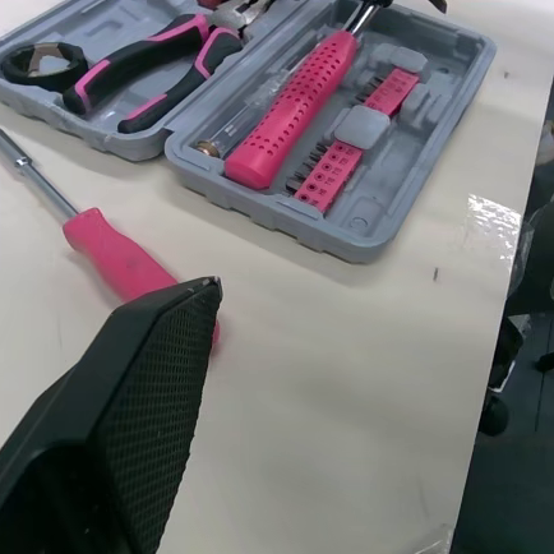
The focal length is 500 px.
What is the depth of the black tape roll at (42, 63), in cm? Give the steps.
True size ~ 4.6 cm
Edge pixels: (6, 56), (84, 72)
Size in pixels = sqrt((84 - 6)**2 + (72 - 56)**2) = 80 px
Depth = focal length * true size / size in pixels = 500 * 4.6 / 80 = 28.8 cm
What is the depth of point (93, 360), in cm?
6.5
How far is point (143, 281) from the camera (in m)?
0.20
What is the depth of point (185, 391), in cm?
8.3
